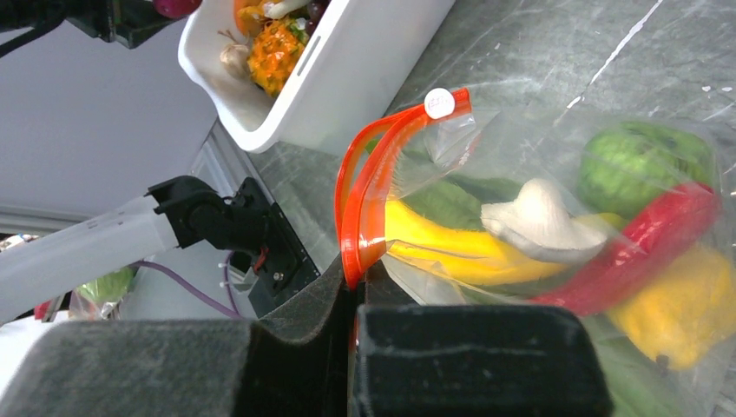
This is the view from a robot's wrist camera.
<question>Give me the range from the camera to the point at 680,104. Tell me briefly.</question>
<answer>10.6in or so.</answer>
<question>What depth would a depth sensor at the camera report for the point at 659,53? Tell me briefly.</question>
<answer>Approximately 11.2in.</answer>
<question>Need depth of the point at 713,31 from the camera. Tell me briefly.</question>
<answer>Depth: 10.5in.</answer>
